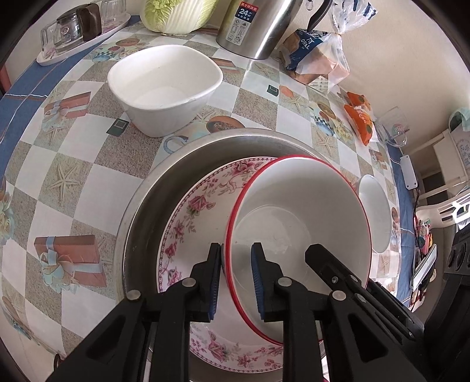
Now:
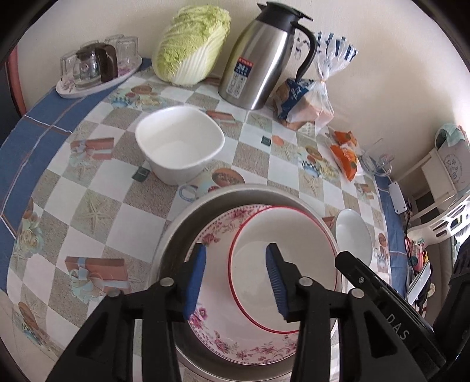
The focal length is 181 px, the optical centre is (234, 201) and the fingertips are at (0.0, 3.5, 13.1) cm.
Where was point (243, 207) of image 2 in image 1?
[248, 158]
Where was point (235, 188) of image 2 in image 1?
[237, 133]
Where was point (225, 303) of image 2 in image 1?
[224, 294]
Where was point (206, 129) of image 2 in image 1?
[198, 68]
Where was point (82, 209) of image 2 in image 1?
[50, 178]
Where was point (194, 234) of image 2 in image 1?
[178, 198]
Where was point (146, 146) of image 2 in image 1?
[124, 92]
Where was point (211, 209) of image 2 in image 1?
[204, 162]
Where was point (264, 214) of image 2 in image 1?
[278, 168]
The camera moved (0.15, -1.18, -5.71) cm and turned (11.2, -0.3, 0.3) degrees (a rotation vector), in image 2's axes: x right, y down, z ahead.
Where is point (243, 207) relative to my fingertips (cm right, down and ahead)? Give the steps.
Same point in image 1: (248, 158)
Lens distortion: small
With the camera's turn undone = (248, 158) rotated by (-11.2, 0.3, -0.3) degrees = (248, 194)
Shift in y = 194 − 207 = -13 px
Pixels from centre = 194 − 201 = -7 px
Depth = (focal length × move down − pixels from centre × move ahead) / shift = (181 × (-1.18) − (-7) × (-5.71)) / (-13) = (-213.58 − 39.97) / (-13) = -253.55 / (-13) = 19.5 cm
Right of the camera = (x − centre x) × depth / focal length = (243 − 234) × 19.5 / 181 = 1.0 cm
Down from the camera = (y − centre y) × depth / focal length = (207 − 201) × 19.5 / 181 = 0.6 cm
Offset = (right, down, depth) − fingertips = (1.0, 0.6, 19.5) − (0.0, 3.5, 13.1) = (1.0, -2.9, 6.4) cm
Between the fingers? no
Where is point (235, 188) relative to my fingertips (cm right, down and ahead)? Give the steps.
Same point in image 1: (237, 133)
Lens distortion: too large to triangulate
Depth ≈ 19.8 cm
Right of the camera = (x − centre x) × depth / focal length = (235 − 234) × 19.8 / 181 = 0.1 cm
Down from the camera = (y − centre y) × depth / focal length = (188 − 201) × 19.8 / 181 = -1.4 cm
Offset = (right, down, depth) − fingertips = (0.1, -1.4, 19.8) − (0.0, 3.5, 13.1) = (0.1, -4.9, 6.7) cm
Between the fingers? no
